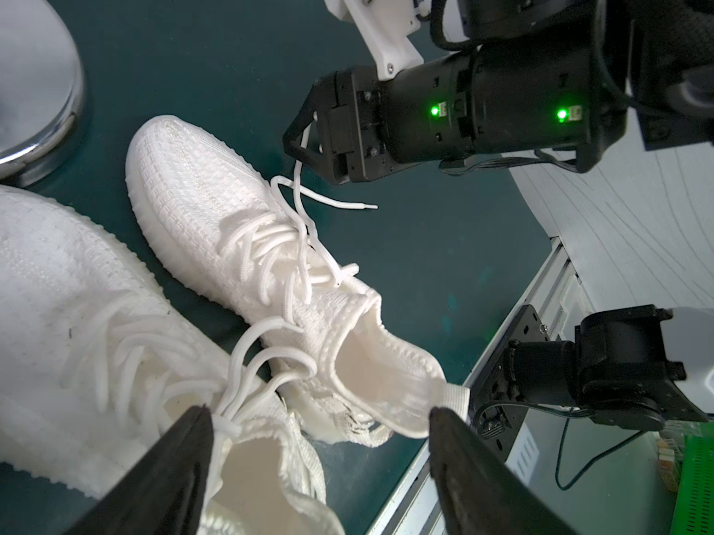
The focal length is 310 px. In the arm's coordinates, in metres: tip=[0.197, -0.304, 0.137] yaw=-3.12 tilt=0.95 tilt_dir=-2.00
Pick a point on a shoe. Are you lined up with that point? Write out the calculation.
Shoe: at (59, 359)
Where the gripper would land, going straight down: (253, 408)
Offset right in the image ~ -0.079 m
Offset up in the image ~ 0.020 m
Image right, in the arm's axes = (cos(yaw), sin(yaw)) = (cos(-3.12), sin(-3.12)) = (-1.000, -0.022)
Image up, in the arm's axes = (-sin(yaw), cos(yaw)) = (0.022, -1.000)
Move = offset right * image right + offset up * image up = -0.079 * (-1.000, -0.022) + 0.020 * (0.022, -1.000) = (0.079, -0.018) m
New position = tip + move = (0.197, -0.304) + (0.079, -0.018) = (0.276, -0.322) m
Distance to move = sqrt(0.079**2 + (-0.018)**2) = 0.081 m
Lined up (within 0.02 m)? 0.081 >= 0.02, so no
